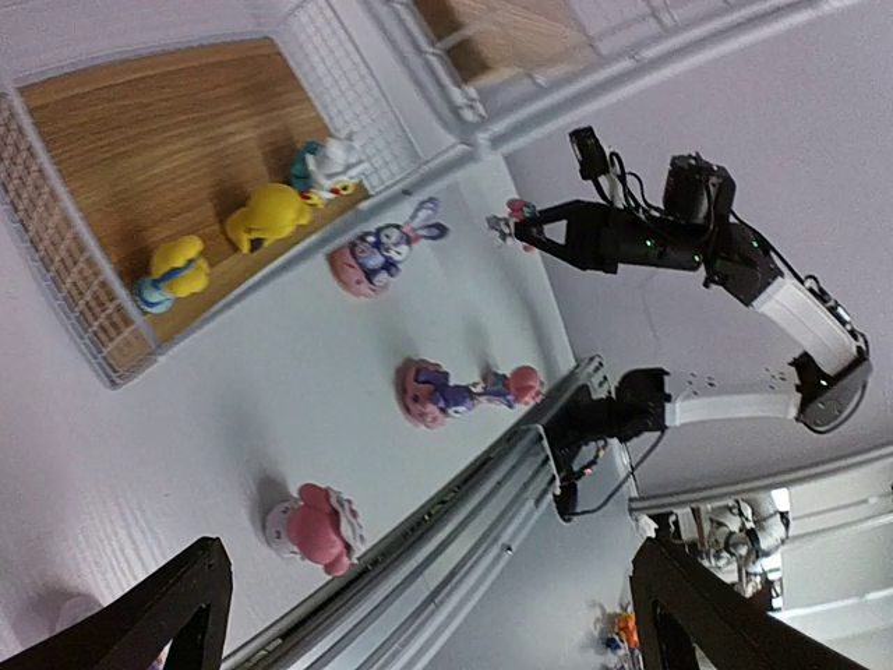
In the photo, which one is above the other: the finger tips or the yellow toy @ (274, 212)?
The yellow toy @ (274, 212).

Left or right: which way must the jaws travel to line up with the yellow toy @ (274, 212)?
Left.

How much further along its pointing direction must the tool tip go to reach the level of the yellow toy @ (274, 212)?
About 221 mm.

